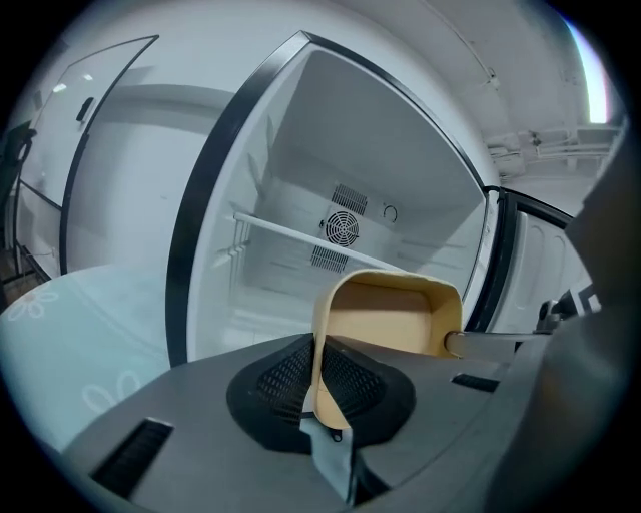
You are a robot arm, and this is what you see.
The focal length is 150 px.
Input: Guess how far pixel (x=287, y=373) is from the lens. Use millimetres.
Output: 72 millimetres
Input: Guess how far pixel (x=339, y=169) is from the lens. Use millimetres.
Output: 312 millimetres
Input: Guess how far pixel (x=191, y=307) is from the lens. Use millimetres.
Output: 87 millimetres
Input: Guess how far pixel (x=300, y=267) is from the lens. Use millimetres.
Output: 332 millimetres
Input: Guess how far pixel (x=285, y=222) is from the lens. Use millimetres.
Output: 301 millimetres
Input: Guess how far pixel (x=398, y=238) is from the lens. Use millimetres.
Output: 386 millimetres
